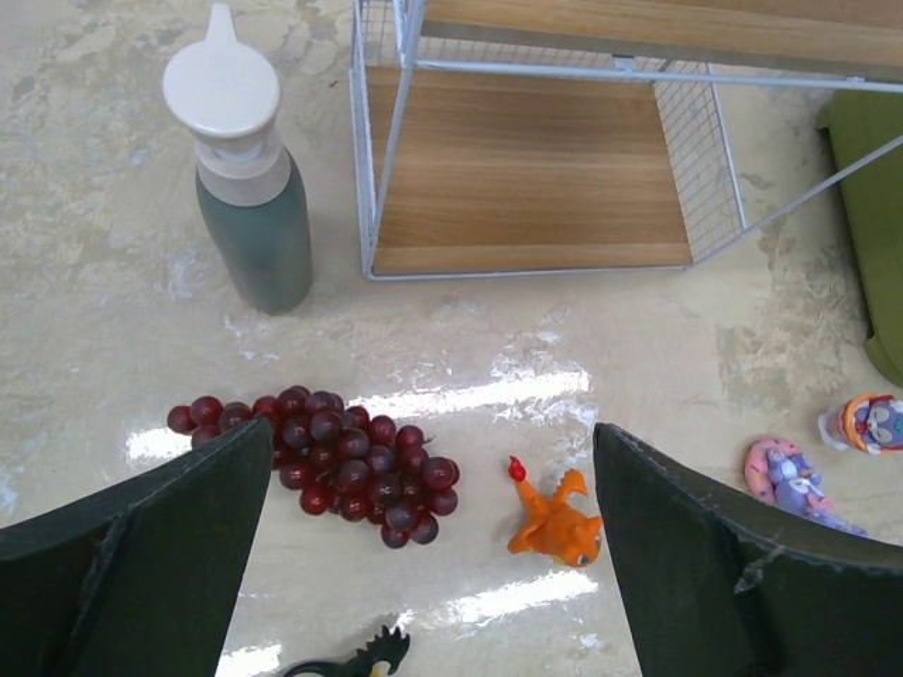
Query: Along the line the hand is pointing, how far ahead of the fingertips does the grey-green bottle located at x=220, y=85 lie (inches)? Leave out the unit.
Result: 6.1
Query: Would a move to the left bring the gripper in line with the grey-green bottle located at x=220, y=85?
Result: yes
Query: does the orange creature located at x=559, y=532 fall within 6 in of gripper tips
Result: no
